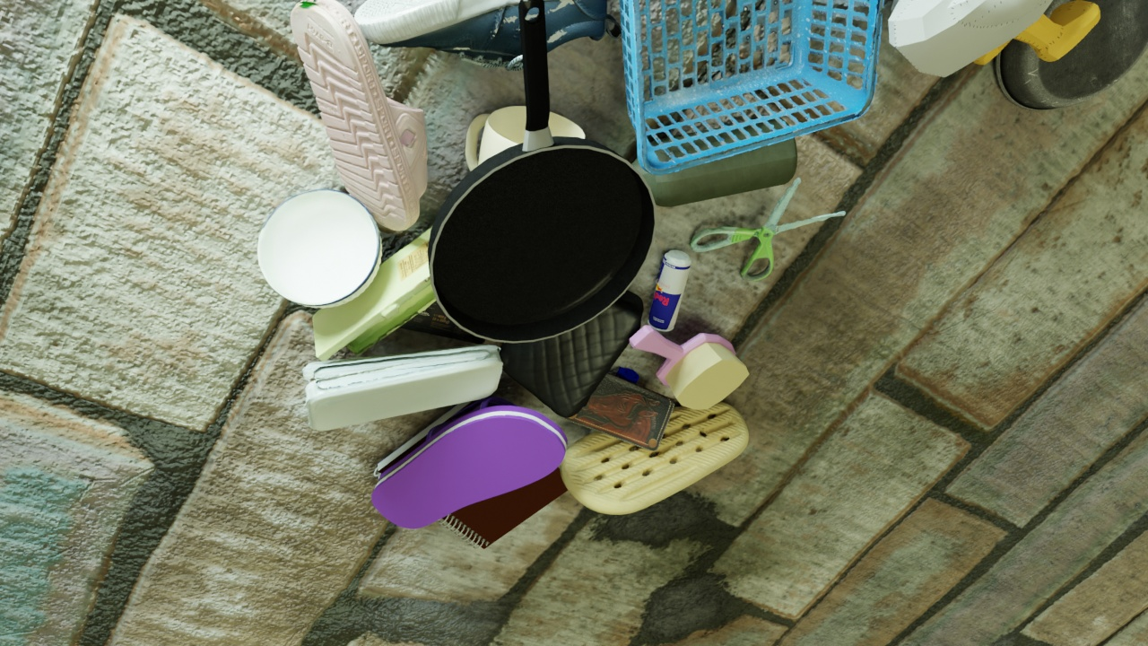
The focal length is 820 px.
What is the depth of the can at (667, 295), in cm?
95.7
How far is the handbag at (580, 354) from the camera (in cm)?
94.2
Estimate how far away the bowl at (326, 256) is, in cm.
81.7
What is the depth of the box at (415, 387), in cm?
87.3
